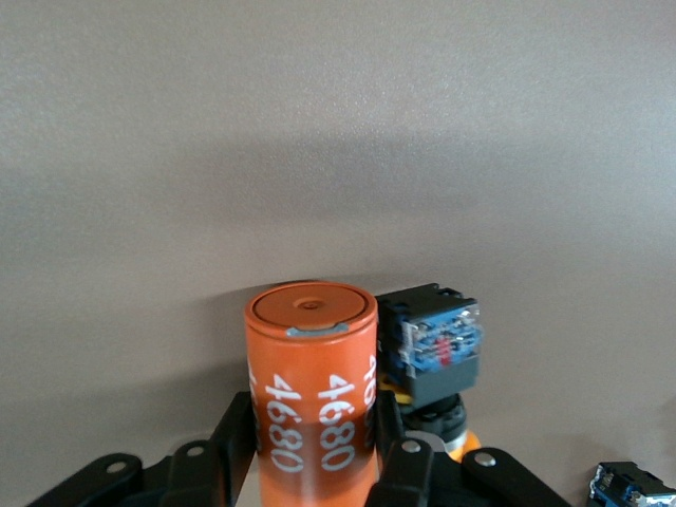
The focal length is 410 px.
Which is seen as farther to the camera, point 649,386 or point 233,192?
point 649,386

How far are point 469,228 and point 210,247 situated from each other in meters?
0.111

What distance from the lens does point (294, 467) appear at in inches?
5.28

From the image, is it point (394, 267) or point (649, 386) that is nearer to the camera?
point (394, 267)

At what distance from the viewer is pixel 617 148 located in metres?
0.200

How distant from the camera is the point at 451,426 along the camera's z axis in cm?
17.1

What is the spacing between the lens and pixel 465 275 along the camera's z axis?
7.43 inches

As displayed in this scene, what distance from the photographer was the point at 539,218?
195 millimetres

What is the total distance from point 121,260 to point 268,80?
3.13 inches

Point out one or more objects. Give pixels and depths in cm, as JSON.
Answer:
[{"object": "yellow-capped button", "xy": [435, 354], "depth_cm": 15.9}]

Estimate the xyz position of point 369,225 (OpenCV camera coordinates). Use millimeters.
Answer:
(11, -13, 167)

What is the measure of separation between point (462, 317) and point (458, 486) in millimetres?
68

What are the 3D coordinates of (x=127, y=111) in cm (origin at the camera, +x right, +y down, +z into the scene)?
(-6.8, -4.7, 12.9)

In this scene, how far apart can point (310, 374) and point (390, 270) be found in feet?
0.215

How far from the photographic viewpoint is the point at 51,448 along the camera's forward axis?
0.479ft

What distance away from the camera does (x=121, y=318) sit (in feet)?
0.471

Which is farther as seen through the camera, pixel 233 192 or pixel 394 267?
pixel 394 267

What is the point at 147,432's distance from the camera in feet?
0.513
